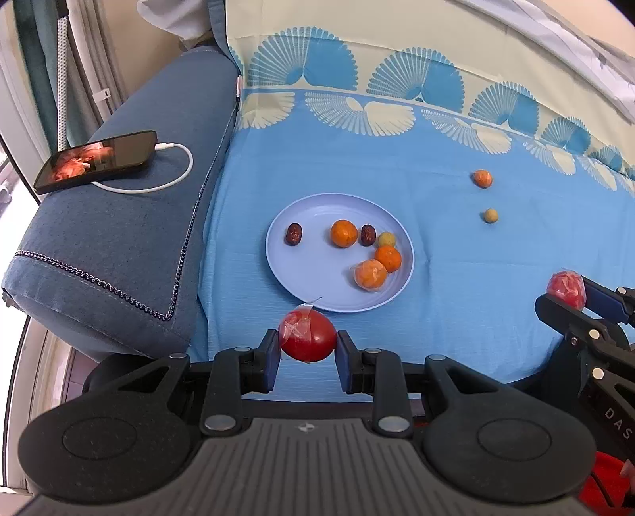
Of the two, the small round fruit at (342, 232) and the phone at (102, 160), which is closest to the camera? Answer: phone
